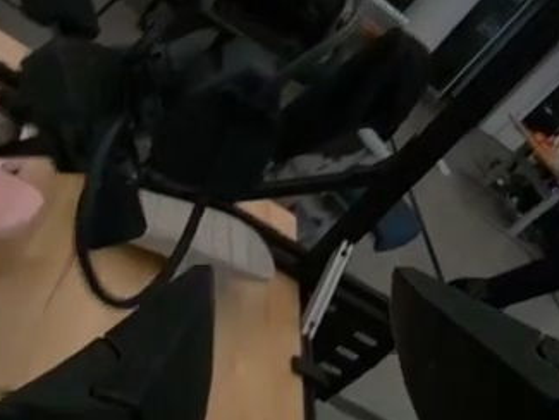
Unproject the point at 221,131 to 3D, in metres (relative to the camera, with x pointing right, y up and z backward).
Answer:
(-0.032, 0.042, -0.296)

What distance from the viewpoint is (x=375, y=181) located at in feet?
2.651

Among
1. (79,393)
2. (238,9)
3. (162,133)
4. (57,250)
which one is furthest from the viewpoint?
(57,250)

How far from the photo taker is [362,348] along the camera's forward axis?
3.175 feet

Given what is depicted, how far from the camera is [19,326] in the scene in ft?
1.723

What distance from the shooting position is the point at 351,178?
0.811 metres

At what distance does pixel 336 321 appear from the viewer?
3.058 feet

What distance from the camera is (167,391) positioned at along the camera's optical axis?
0.232ft

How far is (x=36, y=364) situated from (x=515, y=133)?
5.688 m

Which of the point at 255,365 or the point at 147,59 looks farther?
the point at 255,365

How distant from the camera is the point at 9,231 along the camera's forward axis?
51.7cm

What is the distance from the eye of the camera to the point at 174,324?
0.079 metres

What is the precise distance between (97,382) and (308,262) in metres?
0.832

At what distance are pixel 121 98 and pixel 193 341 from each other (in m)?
0.280

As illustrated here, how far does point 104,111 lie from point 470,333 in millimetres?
290

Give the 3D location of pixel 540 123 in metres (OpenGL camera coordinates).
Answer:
(2.512, 0.839, -5.458)

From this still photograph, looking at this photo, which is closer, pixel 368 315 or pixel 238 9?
pixel 238 9

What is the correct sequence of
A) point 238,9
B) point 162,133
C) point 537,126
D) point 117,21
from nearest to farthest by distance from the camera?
point 162,133 → point 238,9 → point 117,21 → point 537,126

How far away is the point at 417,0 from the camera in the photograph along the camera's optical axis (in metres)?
4.933

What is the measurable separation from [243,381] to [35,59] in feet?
1.504

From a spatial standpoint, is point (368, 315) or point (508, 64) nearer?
point (508, 64)

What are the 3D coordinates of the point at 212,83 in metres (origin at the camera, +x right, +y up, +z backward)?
(-0.035, 0.066, -0.289)

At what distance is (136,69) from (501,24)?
5266mm
